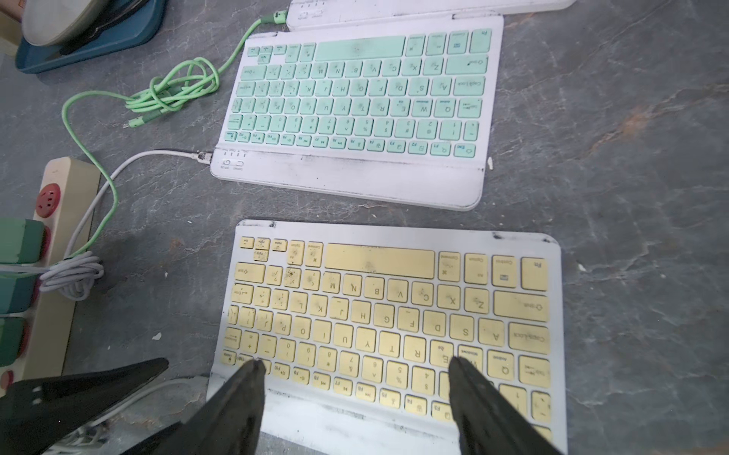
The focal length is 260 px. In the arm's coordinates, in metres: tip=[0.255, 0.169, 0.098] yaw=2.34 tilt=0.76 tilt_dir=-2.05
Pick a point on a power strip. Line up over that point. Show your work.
Power strip: at (72, 184)
Where the gripper would land: (394, 337)
Gap right in the picture: about -0.354 m
Gap up in the picture: about 0.135 m
Picture right, in the arm's axes = (cos(yaw), sin(yaw)) = (cos(2.34), sin(2.34)) = (-0.696, 0.718)
Picture up, in the arm's axes = (-sin(yaw), cos(yaw)) = (-0.718, -0.696)
Move = gap right * picture right + gap up * picture up = -0.354 * (-0.696, 0.718) + 0.135 * (-0.718, -0.696) = (0.149, -0.348) m
New position = tip + move = (0.255, 0.169) + (0.149, -0.348) = (0.404, -0.179) m
Length of the move = sqrt(0.149^2 + (-0.348)^2) = 0.379 m
Lined up to begin with (within 0.02 m)? 0.379 >= 0.02, so no
